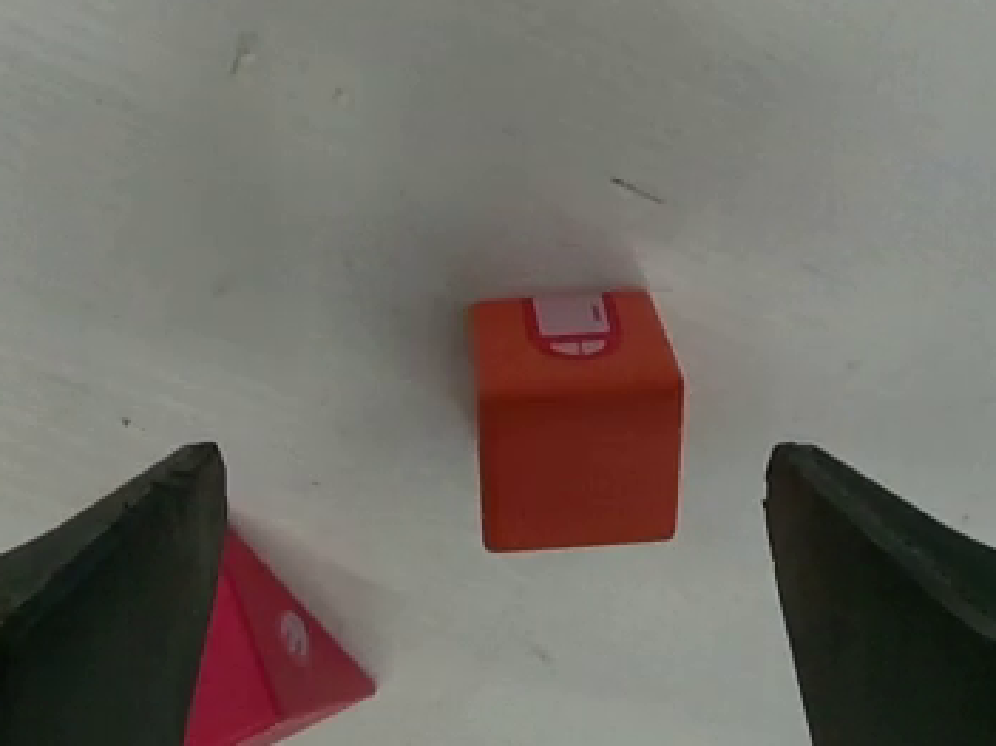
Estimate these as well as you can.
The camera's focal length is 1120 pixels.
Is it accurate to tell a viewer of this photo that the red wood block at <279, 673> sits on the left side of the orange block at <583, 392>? yes
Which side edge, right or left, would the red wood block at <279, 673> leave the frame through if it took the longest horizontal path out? right
